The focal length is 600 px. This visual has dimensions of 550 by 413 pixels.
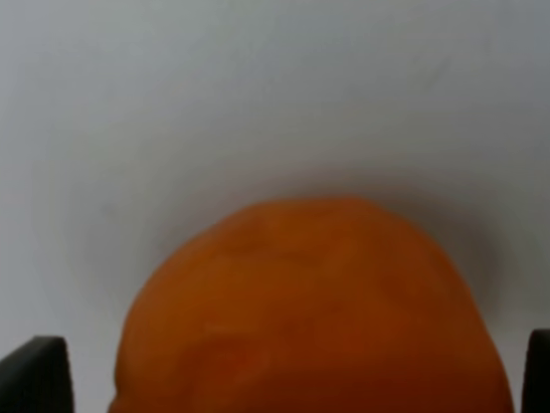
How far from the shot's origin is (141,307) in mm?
119

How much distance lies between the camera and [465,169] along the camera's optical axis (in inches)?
5.60

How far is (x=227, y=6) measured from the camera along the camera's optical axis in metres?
0.130

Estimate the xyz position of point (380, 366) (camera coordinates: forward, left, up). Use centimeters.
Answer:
(9.7, -1.7, -2.6)

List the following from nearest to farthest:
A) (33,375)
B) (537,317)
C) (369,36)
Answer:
(33,375), (369,36), (537,317)

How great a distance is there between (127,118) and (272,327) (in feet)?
0.217

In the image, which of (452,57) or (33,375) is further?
(452,57)

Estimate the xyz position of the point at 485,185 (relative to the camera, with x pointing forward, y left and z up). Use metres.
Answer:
(0.143, -0.050, 0.005)

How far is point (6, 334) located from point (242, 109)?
88 mm

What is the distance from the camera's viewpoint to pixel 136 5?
0.131 metres

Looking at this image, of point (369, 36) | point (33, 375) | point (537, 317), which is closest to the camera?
point (33, 375)

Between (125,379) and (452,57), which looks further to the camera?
(452,57)

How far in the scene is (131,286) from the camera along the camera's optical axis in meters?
0.156

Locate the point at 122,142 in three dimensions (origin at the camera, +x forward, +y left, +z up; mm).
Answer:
(142, 35, 15)

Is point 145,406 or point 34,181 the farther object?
point 34,181

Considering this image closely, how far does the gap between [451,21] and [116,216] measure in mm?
89

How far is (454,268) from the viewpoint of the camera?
123mm

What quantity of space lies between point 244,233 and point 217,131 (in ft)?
0.113

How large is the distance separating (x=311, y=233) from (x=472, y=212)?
0.177 ft

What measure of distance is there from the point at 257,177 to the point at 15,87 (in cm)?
5.8

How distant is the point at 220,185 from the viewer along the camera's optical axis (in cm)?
14.5

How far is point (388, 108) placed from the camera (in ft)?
0.451

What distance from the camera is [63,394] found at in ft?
0.381
